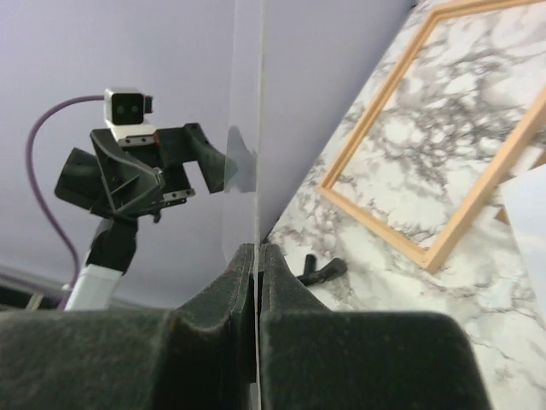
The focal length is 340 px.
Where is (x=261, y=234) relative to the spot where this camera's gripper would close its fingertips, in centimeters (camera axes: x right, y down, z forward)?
(-3.1, 5.4, 75.1)

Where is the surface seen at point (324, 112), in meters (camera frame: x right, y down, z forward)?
(0.122, -0.234, 0.830)

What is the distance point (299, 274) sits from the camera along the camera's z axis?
68.3cm

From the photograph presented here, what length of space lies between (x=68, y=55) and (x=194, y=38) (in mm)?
241

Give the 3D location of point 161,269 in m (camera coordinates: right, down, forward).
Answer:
(-0.290, 0.159, 0.852)

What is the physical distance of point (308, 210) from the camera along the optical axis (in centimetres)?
75.0

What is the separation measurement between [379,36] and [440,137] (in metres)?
0.411

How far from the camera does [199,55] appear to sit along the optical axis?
27.57 inches

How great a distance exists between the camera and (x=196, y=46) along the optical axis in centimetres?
69.2

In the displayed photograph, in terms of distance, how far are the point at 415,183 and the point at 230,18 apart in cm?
50.2

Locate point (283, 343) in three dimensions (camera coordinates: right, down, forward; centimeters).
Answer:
(0.1, 1.3, 3.2)

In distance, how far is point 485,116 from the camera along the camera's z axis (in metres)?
0.479

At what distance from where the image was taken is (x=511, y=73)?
1.556 ft

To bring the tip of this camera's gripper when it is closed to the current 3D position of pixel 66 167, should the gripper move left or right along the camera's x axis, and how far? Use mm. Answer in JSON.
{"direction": "left", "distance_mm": 254}

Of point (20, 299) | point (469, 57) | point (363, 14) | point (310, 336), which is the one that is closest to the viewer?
point (310, 336)

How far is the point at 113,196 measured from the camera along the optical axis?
362 millimetres

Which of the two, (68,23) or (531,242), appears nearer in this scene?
(531,242)

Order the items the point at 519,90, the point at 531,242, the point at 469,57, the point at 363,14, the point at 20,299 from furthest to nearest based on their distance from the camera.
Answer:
the point at 20,299 > the point at 363,14 > the point at 469,57 > the point at 519,90 > the point at 531,242

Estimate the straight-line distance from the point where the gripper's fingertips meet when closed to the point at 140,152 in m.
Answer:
0.326

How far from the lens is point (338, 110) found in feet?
2.754

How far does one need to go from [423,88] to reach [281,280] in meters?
0.627

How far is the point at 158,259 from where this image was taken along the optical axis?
83.8cm

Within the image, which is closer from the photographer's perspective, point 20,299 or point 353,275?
point 353,275

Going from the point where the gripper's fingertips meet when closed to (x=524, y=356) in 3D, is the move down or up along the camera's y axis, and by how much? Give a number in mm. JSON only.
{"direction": "down", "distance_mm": 128}

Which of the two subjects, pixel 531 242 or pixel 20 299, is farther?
pixel 20 299

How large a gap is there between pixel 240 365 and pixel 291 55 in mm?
791

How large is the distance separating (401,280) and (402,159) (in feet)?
0.710
